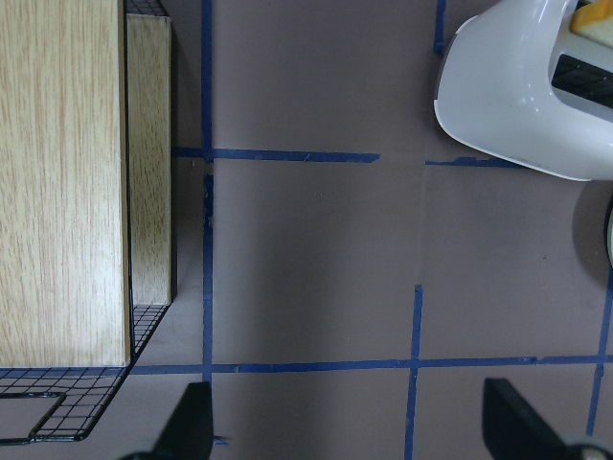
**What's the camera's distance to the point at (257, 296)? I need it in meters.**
0.493 meters

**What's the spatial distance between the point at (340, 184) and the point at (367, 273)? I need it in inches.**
4.2 inches

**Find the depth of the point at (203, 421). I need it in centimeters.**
13.5 centimeters

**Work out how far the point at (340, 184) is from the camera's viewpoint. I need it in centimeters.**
48.6 centimeters

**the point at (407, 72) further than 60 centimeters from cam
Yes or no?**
no

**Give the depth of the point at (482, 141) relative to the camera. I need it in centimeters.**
45.0 centimeters

